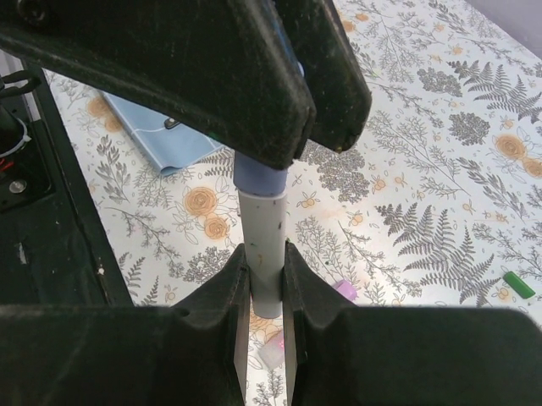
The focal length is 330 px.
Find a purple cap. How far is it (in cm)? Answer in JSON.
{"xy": [347, 288], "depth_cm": 34.8}
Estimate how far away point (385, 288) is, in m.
0.37
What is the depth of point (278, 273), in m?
0.12
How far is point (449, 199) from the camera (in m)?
0.42
